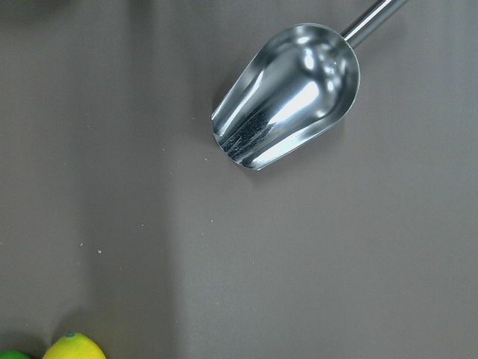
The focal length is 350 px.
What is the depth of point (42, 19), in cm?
33.9
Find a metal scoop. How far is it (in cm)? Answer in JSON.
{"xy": [297, 87], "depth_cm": 32.8}
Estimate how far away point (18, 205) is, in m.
0.347
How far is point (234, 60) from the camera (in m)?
0.349
